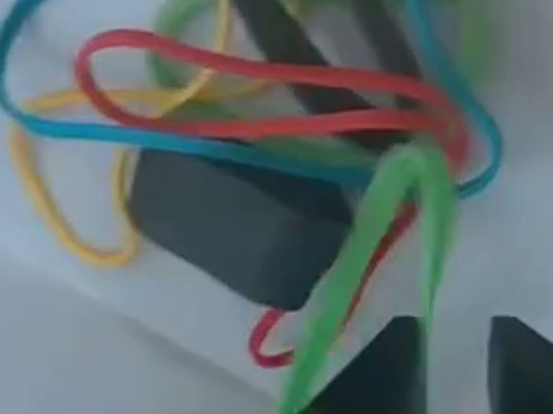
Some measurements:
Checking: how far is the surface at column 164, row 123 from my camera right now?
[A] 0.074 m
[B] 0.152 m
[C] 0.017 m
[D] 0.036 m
[B]
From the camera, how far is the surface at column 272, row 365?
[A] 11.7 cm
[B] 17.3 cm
[B]
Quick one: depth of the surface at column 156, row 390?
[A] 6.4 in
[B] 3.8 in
[A]
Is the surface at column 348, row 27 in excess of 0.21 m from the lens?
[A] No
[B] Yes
[A]
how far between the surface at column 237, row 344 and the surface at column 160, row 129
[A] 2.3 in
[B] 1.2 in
[A]
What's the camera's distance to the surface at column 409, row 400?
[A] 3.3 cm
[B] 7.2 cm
[B]
